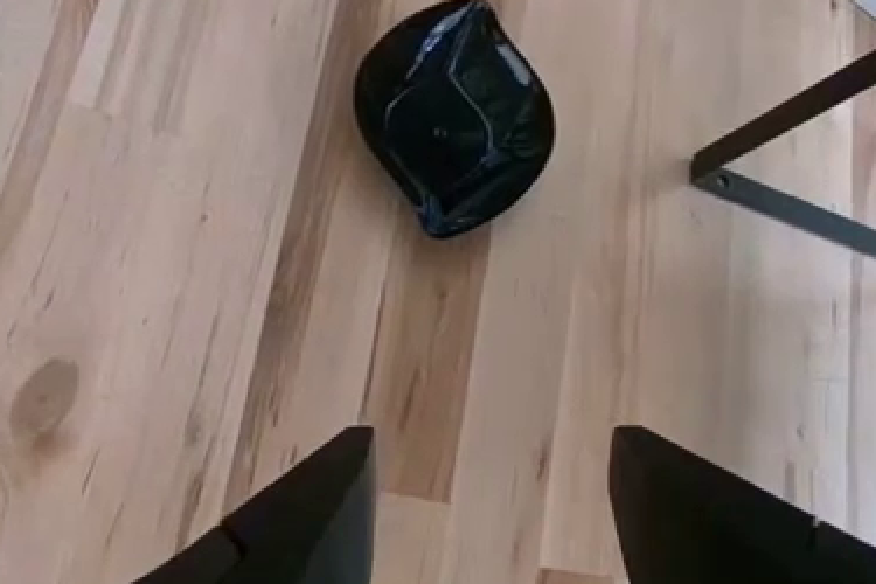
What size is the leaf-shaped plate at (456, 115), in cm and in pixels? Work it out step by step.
Actual size ~ 8.5 cm
Edge pixels: (397, 27), (513, 202)
Apparent size = sqrt((513 - 397)**2 + (202 - 27)**2) = 210 px
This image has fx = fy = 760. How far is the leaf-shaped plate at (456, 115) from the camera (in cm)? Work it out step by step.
Depth = focal length * actual size / apparent size = 760 * 8.5 / 210 = 30.8 cm
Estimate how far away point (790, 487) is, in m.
0.38
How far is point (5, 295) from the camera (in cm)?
25.6
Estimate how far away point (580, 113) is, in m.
0.37
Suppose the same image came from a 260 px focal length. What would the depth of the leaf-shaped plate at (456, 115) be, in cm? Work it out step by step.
Depth = focal length * actual size / apparent size = 260 * 8.5 / 210 = 10.5 cm
